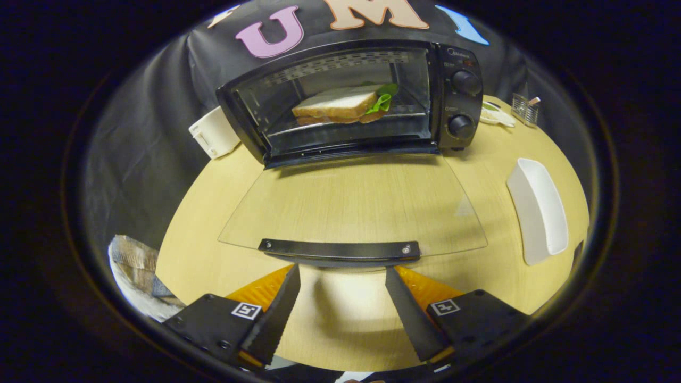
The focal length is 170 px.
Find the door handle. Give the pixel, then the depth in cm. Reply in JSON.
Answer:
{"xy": [339, 249], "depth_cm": 15.1}

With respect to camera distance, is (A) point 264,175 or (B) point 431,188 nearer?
(B) point 431,188

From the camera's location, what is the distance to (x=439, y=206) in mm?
173

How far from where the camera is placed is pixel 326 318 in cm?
12.8

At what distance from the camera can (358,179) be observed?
222 millimetres

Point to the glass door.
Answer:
[353,199]

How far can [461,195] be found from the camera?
173mm

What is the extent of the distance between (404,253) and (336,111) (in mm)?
171

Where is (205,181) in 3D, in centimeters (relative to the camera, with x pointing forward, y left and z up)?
(35.8, 37.8, 5.2)

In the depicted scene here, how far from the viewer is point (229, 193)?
0.285 metres

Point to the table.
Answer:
[196,250]

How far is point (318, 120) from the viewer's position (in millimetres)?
187

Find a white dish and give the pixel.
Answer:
(537,209)

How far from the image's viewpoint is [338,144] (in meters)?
0.222

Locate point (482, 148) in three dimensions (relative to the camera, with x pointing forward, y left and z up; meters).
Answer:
(0.212, -0.231, 0.097)

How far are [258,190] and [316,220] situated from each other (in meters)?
0.131

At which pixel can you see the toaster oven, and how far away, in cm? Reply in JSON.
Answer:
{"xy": [350, 98], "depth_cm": 16.2}

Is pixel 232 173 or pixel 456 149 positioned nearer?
pixel 456 149

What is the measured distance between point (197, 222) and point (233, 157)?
21.0 cm

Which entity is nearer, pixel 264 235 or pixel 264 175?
pixel 264 235

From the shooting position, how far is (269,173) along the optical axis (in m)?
0.278

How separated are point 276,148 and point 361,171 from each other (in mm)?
140
